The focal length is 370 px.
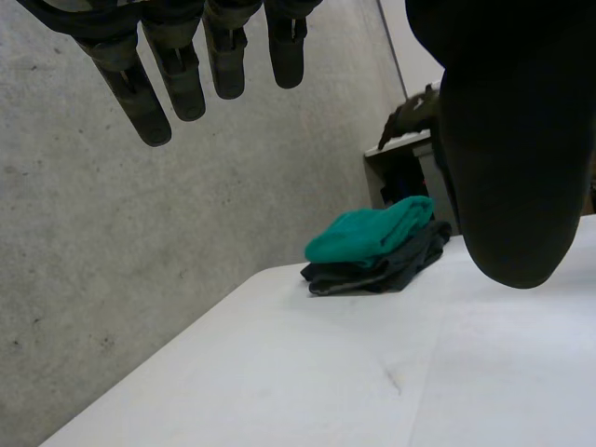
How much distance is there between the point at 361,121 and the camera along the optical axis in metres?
1.855

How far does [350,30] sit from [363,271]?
5.811 feet

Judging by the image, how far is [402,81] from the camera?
8.388 ft

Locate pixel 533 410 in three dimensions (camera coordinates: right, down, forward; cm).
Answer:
(19.4, 15.2, 30.1)

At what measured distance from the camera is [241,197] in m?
1.013

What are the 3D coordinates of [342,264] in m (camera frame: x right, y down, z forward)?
(0.077, 0.068, 0.654)

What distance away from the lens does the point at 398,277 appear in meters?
0.586

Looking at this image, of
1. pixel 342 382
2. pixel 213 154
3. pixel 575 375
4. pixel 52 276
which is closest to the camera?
pixel 575 375

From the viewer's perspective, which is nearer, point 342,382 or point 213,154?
point 342,382

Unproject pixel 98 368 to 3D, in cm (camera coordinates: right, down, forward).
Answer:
(-34.9, 24.7, 63.1)

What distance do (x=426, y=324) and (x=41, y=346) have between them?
1.907 ft

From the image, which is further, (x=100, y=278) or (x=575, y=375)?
(x=100, y=278)

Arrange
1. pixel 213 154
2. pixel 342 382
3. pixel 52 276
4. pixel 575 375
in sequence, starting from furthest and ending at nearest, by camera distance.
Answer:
pixel 213 154
pixel 52 276
pixel 342 382
pixel 575 375

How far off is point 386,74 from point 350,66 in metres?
0.613

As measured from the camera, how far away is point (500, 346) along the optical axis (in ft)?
1.266

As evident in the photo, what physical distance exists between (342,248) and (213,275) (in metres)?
0.383

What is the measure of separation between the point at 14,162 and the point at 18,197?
58 millimetres

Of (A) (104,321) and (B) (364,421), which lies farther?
(A) (104,321)

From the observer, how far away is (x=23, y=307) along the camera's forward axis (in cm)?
55.9

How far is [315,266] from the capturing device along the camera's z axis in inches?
28.06

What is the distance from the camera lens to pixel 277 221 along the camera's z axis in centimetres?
112.6

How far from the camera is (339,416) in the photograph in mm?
374

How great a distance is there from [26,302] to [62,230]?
0.128m
